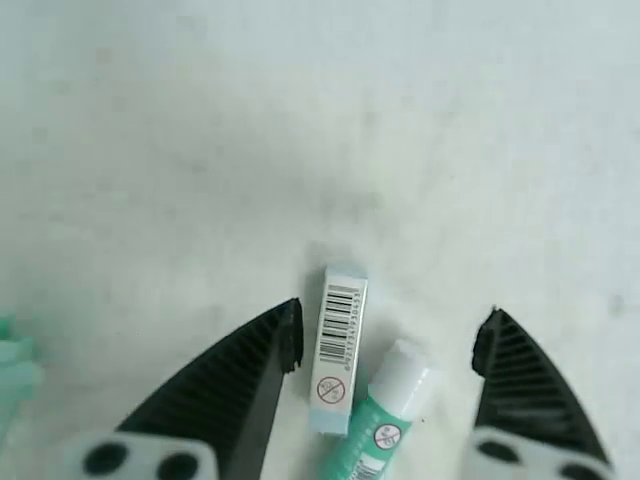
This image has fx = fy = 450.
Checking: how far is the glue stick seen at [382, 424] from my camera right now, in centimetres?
~16.6 cm
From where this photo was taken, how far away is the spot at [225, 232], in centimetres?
~17.7 cm
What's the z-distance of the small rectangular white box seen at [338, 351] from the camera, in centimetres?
~16.8 cm
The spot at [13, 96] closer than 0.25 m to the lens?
yep
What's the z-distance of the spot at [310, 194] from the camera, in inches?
~6.8 in
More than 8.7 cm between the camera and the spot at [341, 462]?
yep
